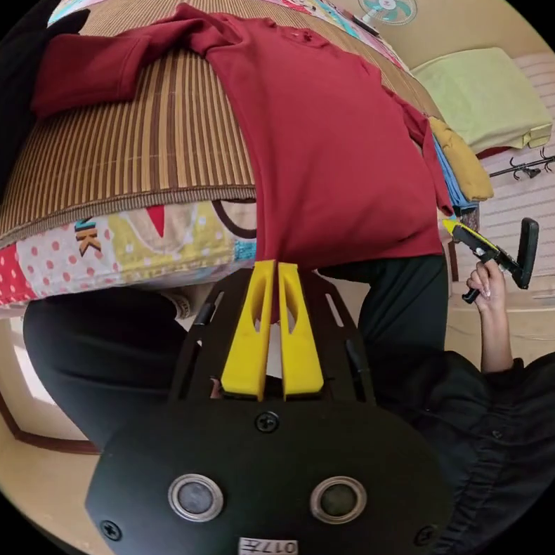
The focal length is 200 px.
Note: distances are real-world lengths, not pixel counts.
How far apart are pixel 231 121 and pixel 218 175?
0.277 ft

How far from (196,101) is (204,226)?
163 millimetres

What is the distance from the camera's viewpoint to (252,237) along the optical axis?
8.42 inches

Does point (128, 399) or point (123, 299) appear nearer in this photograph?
point (128, 399)

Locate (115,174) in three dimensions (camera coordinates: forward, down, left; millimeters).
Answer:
(131, -94, 151)

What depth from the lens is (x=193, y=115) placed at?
0.545 ft

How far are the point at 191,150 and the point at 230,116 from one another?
74 millimetres

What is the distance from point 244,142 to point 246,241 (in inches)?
4.56

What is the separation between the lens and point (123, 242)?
0.488 ft

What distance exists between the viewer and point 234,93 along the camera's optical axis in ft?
0.571

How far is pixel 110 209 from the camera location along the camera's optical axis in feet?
0.431

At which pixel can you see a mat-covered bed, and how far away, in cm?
(133, 149), 13.8 cm

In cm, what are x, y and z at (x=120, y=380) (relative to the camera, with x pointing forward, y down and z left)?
(14.5, 10.4, 15.5)

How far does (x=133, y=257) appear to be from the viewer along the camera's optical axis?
15.9 cm

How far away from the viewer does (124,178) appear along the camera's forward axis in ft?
0.444

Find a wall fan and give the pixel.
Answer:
(386, 1)

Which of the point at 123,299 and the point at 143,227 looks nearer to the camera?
the point at 143,227

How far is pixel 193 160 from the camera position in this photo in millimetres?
166
